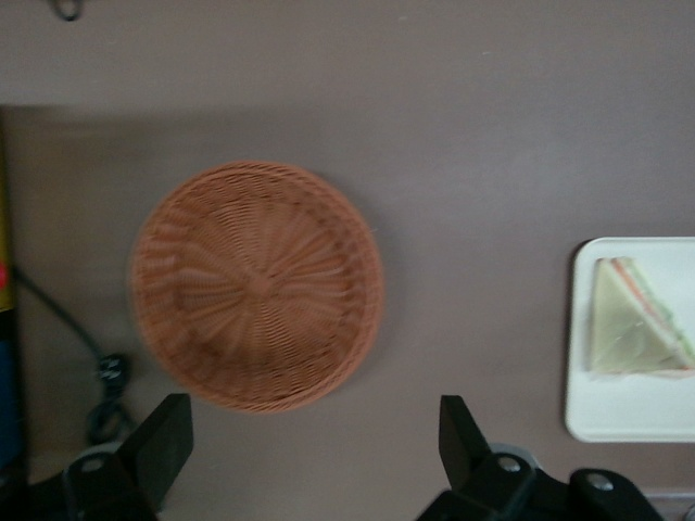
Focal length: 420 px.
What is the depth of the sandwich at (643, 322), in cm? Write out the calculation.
Physical span ≈ 12.2 cm
Opposite edges: (642, 371), (644, 277)
Span in pixels = √((644 - 642)² + (371 - 277)²) = 94 px
Depth = focal length · physical span / span in pixels = 420 · 12.2 / 94 = 54.5 cm
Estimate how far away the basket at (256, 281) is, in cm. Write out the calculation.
Physical span ≈ 28.9 cm
Opposite edges: (131, 287), (382, 287)
Span in pixels = 382 - 131 = 251 px
Depth = focal length · physical span / span in pixels = 420 · 28.9 / 251 = 48.4 cm
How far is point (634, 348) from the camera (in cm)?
53.2
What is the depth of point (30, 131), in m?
0.52
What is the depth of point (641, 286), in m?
0.52
